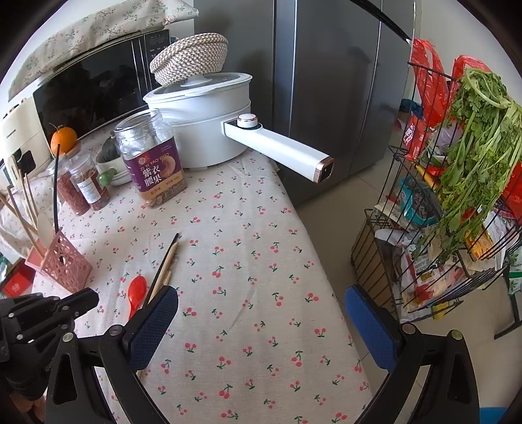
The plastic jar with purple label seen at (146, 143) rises 16 cm from the work surface.
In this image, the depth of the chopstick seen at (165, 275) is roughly 25 cm.
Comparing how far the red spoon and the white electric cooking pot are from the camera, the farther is the white electric cooking pot.
